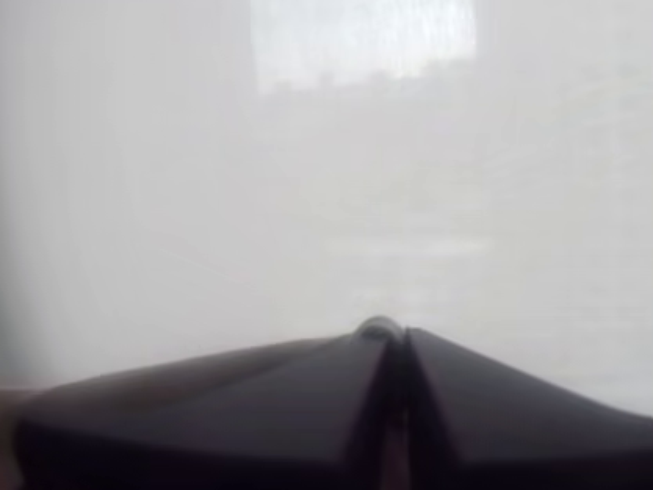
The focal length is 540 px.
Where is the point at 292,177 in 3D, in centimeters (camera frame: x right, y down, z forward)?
(-3.6, -6.9, 55.3)

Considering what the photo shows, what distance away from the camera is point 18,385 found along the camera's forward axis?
819 millimetres

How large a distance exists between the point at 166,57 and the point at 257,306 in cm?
29.8

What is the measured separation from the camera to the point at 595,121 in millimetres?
439

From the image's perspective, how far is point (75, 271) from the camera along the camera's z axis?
0.693 metres

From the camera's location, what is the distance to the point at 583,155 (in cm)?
45.2

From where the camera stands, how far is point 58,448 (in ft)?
0.134

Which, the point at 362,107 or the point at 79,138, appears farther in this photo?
the point at 79,138

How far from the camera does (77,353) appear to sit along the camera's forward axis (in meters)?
0.736

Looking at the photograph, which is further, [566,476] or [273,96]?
[273,96]

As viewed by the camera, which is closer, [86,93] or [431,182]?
[431,182]

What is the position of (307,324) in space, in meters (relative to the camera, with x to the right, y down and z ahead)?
(-0.022, 0.089, 0.597)

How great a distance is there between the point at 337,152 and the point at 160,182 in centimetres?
22.0

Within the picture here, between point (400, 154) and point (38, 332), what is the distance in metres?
0.626

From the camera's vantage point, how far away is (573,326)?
0.501 metres

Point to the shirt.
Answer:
(168, 384)

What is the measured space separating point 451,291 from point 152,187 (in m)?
0.360

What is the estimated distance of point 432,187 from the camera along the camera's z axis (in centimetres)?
51.0
